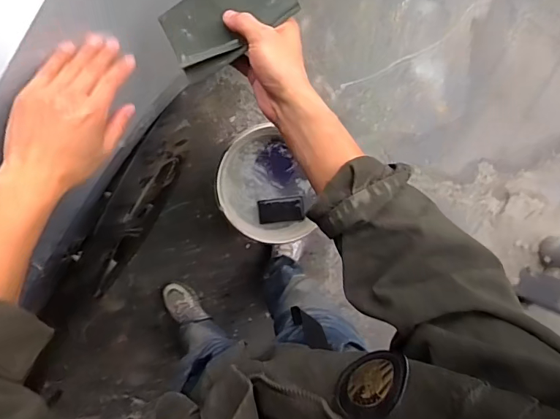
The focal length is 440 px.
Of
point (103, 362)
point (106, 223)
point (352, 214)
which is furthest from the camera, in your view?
point (103, 362)

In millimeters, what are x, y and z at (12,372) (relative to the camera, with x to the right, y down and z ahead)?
(-203, 124, 334)

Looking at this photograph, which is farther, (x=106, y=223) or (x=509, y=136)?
(x=509, y=136)

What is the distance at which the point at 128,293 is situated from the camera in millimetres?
1464

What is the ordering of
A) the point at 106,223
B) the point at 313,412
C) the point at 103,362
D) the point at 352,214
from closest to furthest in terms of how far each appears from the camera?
the point at 313,412, the point at 352,214, the point at 106,223, the point at 103,362

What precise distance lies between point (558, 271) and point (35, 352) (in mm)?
1610

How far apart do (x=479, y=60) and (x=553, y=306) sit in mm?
807

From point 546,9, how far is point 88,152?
1687mm

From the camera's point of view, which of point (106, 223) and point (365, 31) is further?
point (365, 31)

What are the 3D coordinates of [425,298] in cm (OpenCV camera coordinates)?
(12.3, 7.5, 37.1)

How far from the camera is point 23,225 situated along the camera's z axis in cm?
37.5

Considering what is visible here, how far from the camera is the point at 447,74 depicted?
146.6cm

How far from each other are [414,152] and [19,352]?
1.38 meters

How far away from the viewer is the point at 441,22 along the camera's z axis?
1460 millimetres

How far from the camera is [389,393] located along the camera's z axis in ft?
1.09

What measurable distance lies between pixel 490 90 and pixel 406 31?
34.1 cm

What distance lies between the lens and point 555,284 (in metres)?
1.27

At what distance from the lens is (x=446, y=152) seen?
1503 millimetres

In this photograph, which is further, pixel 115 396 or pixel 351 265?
pixel 115 396

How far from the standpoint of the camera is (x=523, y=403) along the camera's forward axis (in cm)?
27.0

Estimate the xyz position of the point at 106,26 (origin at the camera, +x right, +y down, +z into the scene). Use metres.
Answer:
(-0.198, -0.208, 0.501)

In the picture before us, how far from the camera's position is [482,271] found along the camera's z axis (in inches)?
15.76

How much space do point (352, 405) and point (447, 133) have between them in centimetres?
132.4
